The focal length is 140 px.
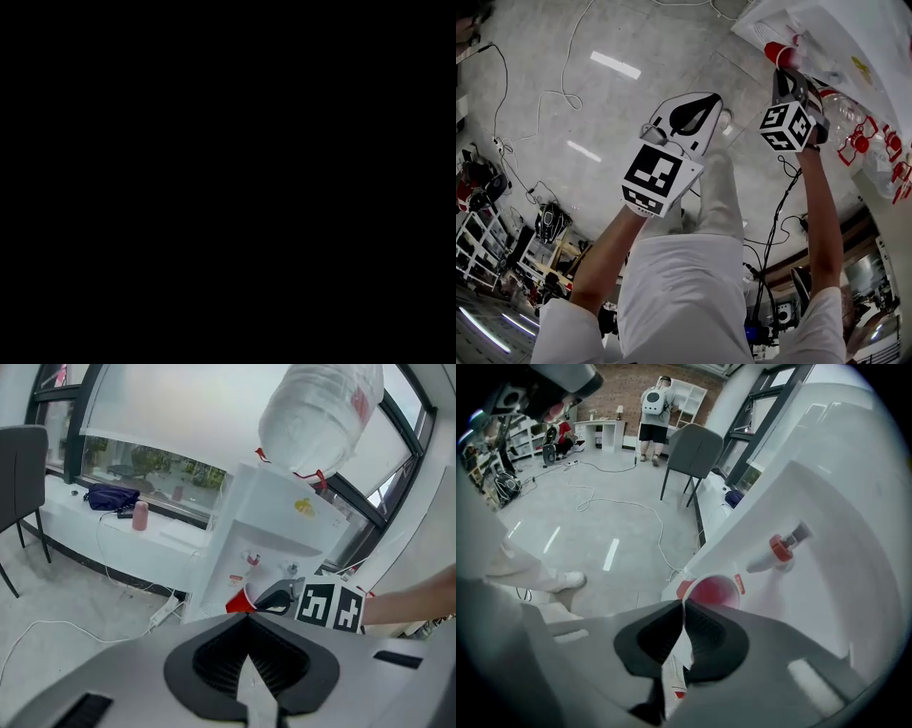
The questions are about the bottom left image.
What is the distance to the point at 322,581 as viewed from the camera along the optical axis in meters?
0.154

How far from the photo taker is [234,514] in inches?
9.86

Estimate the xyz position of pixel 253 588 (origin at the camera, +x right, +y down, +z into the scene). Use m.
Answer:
(0.059, 0.102, 0.335)

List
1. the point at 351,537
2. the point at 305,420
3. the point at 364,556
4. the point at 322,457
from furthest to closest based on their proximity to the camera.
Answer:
1. the point at 351,537
2. the point at 364,556
3. the point at 322,457
4. the point at 305,420

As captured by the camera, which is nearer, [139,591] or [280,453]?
[280,453]

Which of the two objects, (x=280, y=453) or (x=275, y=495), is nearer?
(x=275, y=495)

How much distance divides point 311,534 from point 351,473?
109.8cm

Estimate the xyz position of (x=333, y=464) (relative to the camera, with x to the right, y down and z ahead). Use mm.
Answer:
(239, -193, 252)

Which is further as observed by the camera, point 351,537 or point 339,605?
point 351,537

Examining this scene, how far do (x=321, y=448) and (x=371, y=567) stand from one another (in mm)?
1396

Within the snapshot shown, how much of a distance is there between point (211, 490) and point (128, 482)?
628mm

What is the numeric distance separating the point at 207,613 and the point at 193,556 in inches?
14.12

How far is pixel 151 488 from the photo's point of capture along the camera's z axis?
0.941 meters

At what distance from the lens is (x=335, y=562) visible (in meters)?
1.288

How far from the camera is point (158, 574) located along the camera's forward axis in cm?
78.7

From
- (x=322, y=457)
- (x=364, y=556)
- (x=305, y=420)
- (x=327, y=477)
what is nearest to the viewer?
(x=305, y=420)

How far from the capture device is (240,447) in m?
0.740

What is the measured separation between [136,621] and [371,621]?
0.950 meters

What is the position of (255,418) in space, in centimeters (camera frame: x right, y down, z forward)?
(12.8, -72.5, 64.4)

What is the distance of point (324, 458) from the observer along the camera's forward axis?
0.241 m

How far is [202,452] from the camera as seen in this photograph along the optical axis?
767mm

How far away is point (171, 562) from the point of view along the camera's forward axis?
0.740 meters

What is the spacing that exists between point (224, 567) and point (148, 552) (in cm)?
53.5
